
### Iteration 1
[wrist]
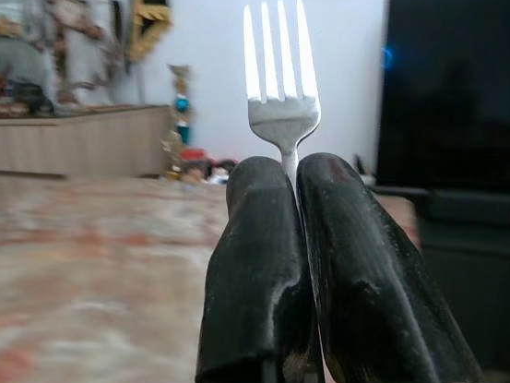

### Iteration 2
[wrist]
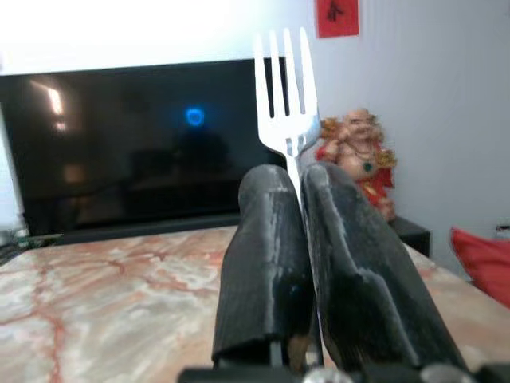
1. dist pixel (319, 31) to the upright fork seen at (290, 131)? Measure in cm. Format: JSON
{"value_cm": 135.5}
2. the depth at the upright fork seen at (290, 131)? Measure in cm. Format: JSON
{"value_cm": 11.5}
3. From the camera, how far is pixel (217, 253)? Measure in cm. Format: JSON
{"value_cm": 68.1}
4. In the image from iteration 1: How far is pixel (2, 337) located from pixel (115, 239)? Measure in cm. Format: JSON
{"value_cm": 24.4}
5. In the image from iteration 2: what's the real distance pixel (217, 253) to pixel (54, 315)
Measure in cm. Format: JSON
{"value_cm": 30.2}
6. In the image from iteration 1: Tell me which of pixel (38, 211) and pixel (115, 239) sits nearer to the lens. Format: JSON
{"value": "pixel (115, 239)"}
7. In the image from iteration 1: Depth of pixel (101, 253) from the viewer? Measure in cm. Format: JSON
{"value_cm": 54.1}
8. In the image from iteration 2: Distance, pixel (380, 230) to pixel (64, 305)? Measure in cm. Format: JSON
{"value_cm": 59.4}
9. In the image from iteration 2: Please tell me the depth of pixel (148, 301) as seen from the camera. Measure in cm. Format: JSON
{"value_cm": 50.4}
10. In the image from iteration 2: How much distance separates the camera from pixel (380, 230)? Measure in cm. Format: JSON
{"value_cm": 6.8}
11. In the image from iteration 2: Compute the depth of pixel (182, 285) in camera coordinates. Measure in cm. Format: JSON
{"value_cm": 55.0}
